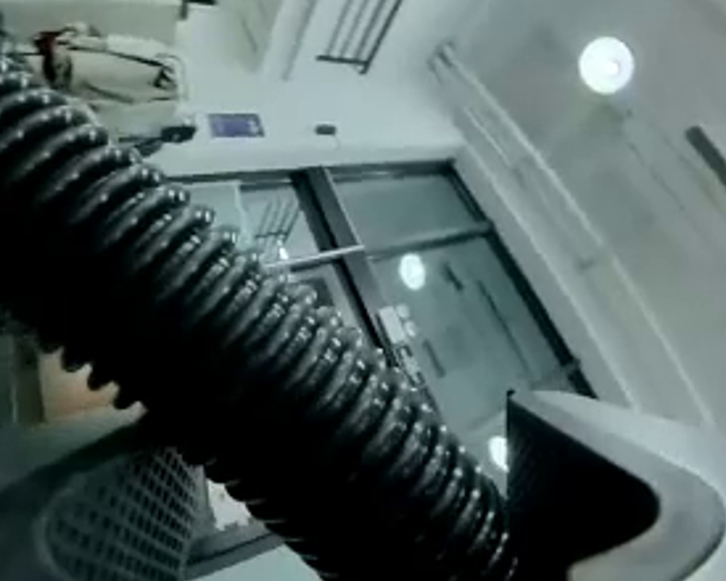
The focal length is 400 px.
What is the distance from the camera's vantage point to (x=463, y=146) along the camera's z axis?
4069mm

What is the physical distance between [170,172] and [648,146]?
4.147m

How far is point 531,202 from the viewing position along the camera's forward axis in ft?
12.547

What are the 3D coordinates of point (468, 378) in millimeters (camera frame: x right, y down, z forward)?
(838, 723, 3214)

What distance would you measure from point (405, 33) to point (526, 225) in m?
2.442

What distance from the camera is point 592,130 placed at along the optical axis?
3417 millimetres

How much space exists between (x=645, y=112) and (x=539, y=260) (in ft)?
5.625

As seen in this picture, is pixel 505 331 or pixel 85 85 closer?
pixel 85 85

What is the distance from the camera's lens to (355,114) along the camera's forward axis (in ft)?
11.845

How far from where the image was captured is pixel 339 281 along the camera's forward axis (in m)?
3.127

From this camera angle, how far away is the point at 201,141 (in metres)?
2.811

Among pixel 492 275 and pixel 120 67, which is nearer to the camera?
pixel 120 67

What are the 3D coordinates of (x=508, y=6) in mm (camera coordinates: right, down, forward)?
(1717, -3187, 3703)

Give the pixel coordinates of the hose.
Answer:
(46, 170)

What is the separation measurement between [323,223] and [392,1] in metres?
2.343

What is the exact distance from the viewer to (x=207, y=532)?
6.940 feet

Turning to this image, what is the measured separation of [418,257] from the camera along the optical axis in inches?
141.99

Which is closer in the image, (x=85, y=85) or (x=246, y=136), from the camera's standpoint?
(x=85, y=85)
